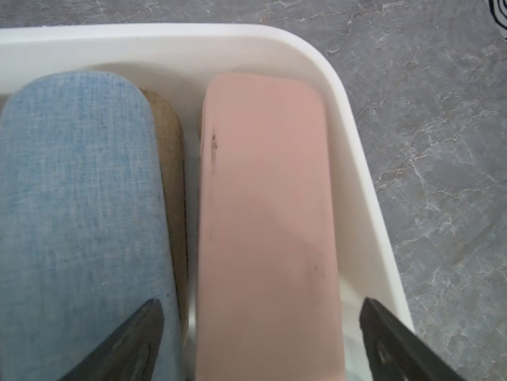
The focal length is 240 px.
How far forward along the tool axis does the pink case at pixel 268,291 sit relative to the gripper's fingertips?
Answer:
about 0.4 inches
